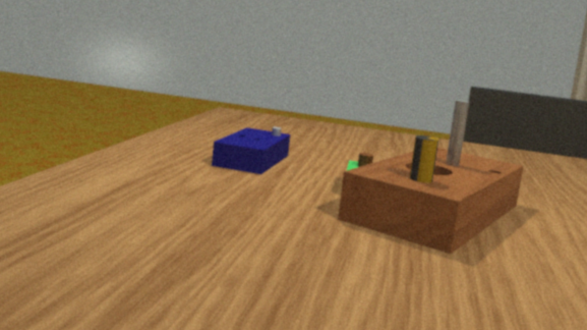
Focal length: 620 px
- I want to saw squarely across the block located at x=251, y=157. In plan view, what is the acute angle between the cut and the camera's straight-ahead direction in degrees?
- 75°
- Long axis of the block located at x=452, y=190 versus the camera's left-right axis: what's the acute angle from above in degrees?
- 56°
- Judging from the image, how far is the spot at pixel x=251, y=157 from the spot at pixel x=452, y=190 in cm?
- 24.6 cm
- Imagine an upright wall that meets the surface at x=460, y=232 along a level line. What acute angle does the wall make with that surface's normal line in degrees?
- 90°
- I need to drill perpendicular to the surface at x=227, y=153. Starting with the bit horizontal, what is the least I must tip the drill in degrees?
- 0°
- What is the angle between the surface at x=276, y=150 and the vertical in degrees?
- 1°
